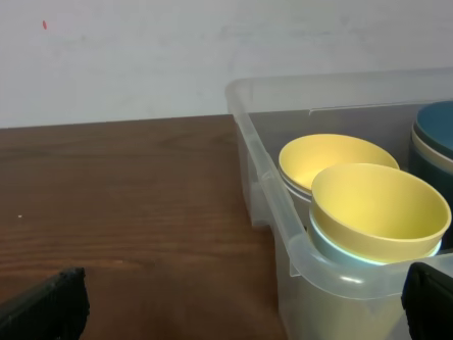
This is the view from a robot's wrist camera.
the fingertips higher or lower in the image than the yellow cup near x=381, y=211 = Lower
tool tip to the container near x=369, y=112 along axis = 31.8 cm
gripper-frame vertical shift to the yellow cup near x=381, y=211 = Down 5.2 cm
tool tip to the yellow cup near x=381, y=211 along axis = 11.3 cm
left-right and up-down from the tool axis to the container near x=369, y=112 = Right 15.8 cm, down 4.7 cm
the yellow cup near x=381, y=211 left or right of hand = Right
